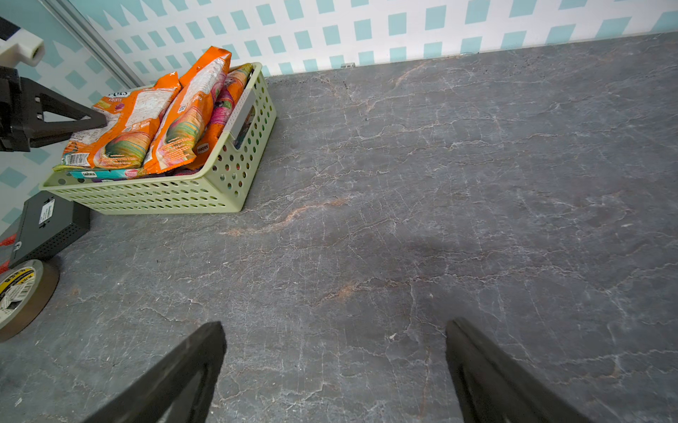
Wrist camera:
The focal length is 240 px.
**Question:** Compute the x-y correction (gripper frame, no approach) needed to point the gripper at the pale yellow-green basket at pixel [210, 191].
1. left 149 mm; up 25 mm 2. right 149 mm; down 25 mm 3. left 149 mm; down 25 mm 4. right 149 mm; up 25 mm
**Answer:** 3.

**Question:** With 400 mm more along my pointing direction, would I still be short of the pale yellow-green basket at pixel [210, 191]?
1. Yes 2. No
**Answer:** 2.

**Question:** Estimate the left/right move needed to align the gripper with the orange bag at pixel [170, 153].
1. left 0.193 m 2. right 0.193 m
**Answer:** 1.

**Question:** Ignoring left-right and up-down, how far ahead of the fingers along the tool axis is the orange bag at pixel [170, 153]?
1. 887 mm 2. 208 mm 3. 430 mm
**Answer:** 2.

